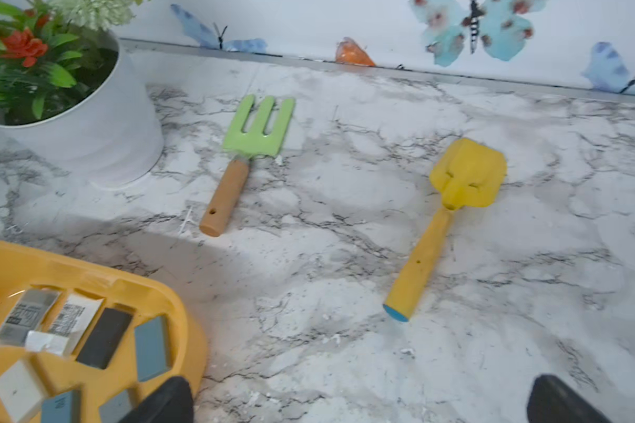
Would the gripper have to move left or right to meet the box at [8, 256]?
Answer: Left
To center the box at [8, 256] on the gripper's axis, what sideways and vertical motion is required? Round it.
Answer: Left: 31 cm / down: 9 cm
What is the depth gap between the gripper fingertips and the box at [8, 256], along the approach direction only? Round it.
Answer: 19 cm
